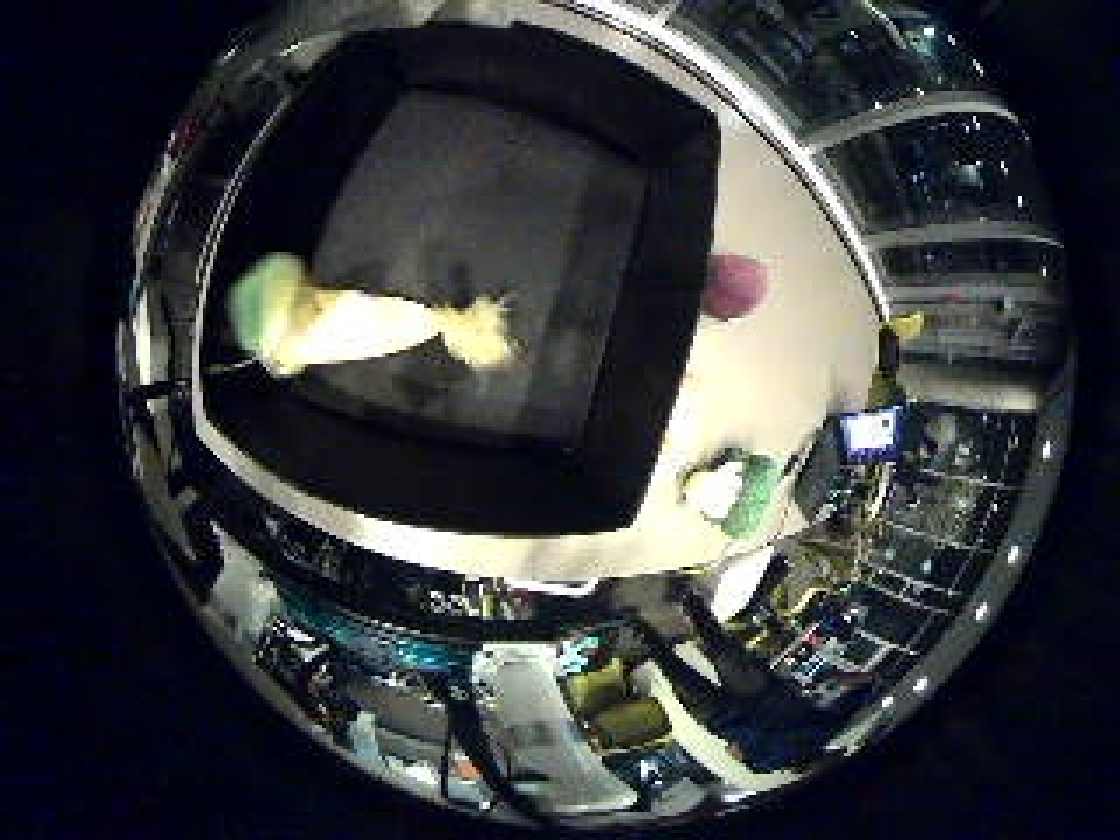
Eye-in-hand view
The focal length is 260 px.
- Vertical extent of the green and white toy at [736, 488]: 8.5 cm
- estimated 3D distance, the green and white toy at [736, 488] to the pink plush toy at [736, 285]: 31.5 cm
